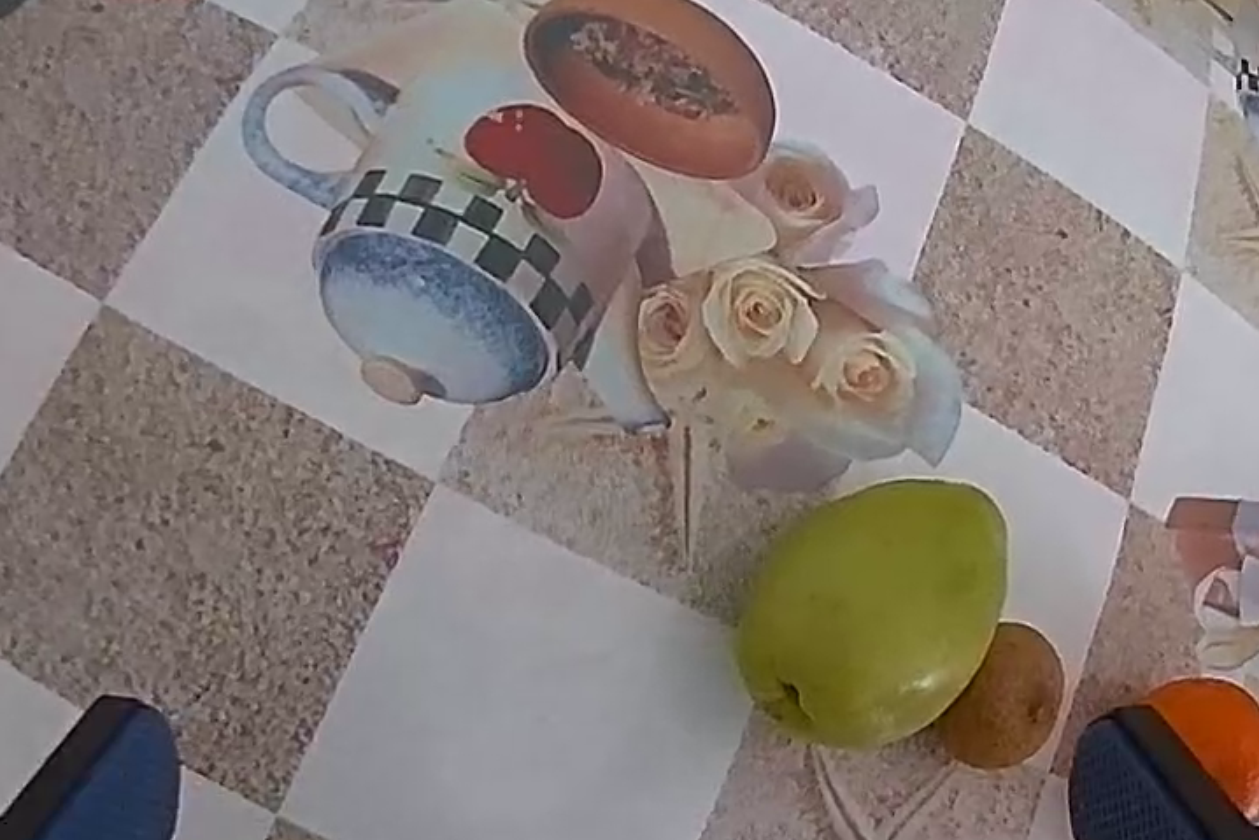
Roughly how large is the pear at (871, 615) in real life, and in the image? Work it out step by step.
Actual size ≈ 4.2 cm
Opposite edges: (871, 486), (871, 747)
Size in pixels = 747 − 486 = 261 px
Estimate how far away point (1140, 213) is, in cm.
23.5
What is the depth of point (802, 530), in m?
0.171
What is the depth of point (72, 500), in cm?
16.1
